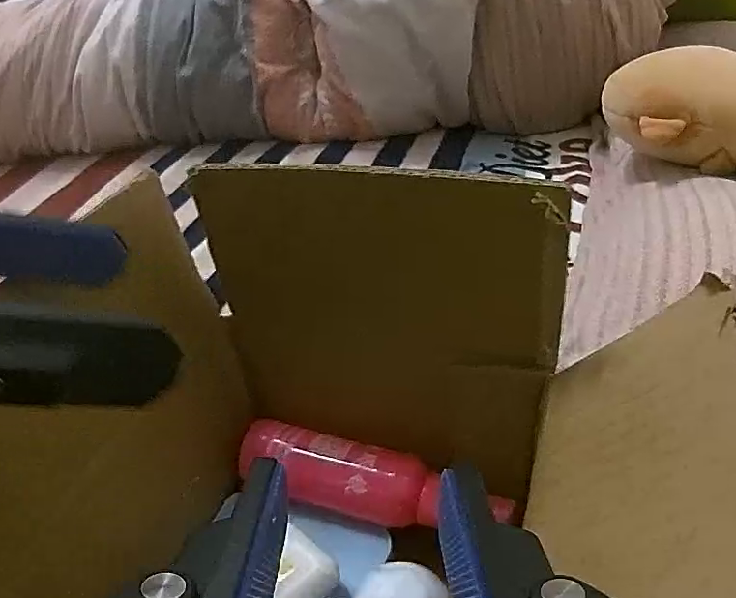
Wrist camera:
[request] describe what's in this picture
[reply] A gripper reaches into an open cardboard box holding a pinkish-red bottle and some pale items, with striped bedding, a bunched-up quilt and a plush toy behind it.
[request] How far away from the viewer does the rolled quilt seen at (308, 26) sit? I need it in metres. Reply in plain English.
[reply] Roughly 0.614 metres from the viewpoint.
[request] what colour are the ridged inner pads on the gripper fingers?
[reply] Dark blue
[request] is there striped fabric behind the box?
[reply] Yes, there is
